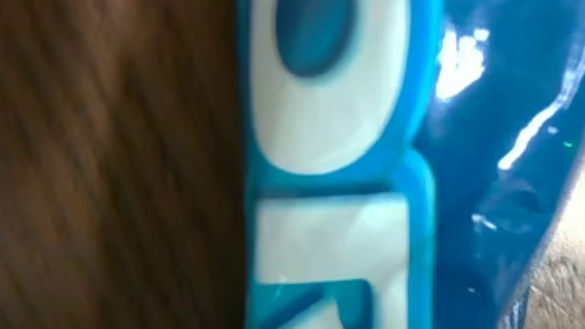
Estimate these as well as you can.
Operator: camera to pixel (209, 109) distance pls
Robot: Around 88 millimeters.
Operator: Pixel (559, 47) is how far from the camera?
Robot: Its depth is about 44 millimeters.
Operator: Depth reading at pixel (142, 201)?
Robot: Roughly 92 millimeters.
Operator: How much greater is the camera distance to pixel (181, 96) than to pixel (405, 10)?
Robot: Pixel (181, 96) is 44 millimeters farther back.
